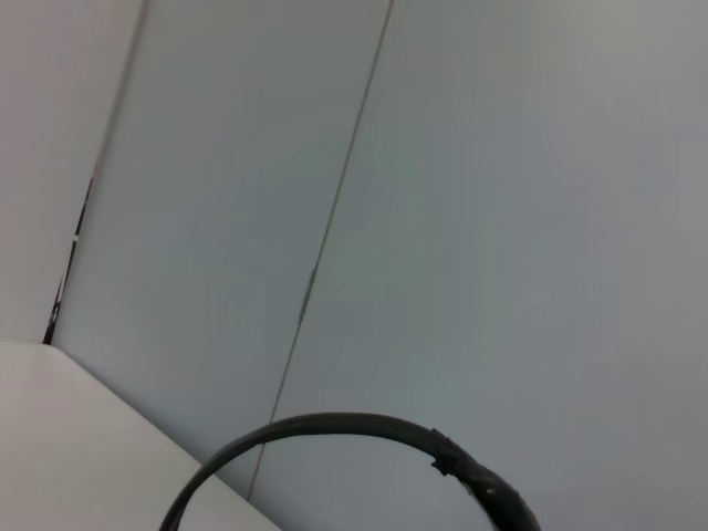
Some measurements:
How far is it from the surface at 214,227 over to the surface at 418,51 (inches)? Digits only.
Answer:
10.4
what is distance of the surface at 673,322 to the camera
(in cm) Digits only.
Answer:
38.0
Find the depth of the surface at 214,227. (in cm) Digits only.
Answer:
65.1
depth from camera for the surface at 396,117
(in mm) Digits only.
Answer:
520
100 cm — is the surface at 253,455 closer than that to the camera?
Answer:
Yes
